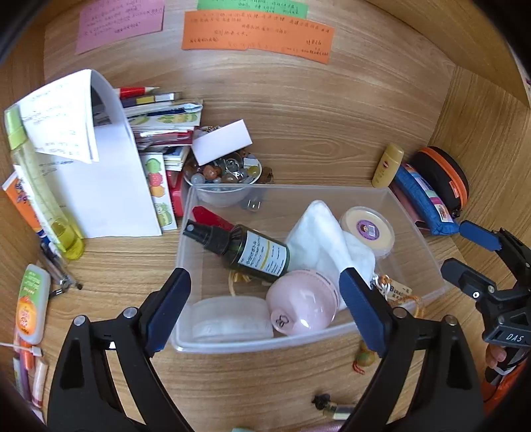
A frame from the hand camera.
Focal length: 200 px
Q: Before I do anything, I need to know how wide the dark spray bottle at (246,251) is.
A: 37 mm.
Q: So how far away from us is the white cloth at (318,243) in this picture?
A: 169 mm.
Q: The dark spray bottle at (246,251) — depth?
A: 160 mm.
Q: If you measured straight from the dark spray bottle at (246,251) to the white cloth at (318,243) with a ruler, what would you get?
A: 61 mm.
